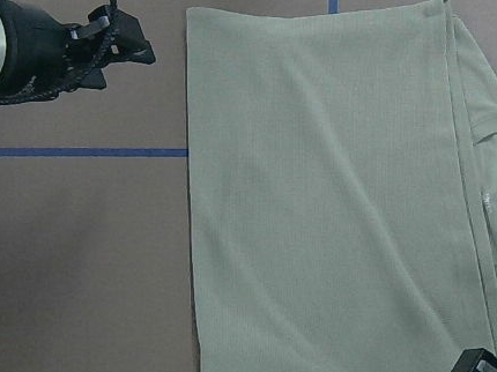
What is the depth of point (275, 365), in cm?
77.7
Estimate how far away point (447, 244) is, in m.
0.852
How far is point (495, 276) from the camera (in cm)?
84.0
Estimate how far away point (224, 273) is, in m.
0.836
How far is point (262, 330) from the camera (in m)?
0.802
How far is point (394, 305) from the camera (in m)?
0.829
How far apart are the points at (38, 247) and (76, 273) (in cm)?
5.0
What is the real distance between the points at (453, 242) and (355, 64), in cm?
24.3
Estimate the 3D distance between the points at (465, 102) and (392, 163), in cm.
11.5
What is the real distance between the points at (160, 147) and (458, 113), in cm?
33.5
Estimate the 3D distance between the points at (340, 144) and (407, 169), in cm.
7.8
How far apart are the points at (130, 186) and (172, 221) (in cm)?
6.8
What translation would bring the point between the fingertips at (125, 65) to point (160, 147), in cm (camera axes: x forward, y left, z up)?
12.6, -0.3, -6.2
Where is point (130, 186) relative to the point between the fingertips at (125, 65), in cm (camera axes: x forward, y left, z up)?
11.3, 2.7, -10.7
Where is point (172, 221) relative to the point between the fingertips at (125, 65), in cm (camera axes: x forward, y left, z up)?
9.3, -2.5, -14.6
